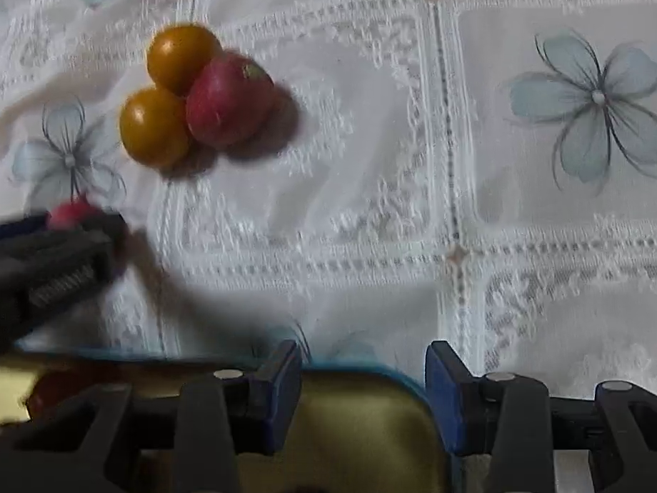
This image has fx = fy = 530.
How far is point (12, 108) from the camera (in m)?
0.257
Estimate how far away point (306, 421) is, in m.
0.213
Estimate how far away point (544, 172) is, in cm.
21.1
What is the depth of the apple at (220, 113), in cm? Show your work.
True span ≈ 4.2 cm
Edges: (200, 142), (256, 63)
Span in the image = √((256 - 200)² + (142 - 63)²) = 97 px
Depth = focal length × true span / span in the image = 530 × 4.2 / 97 = 22.9 cm
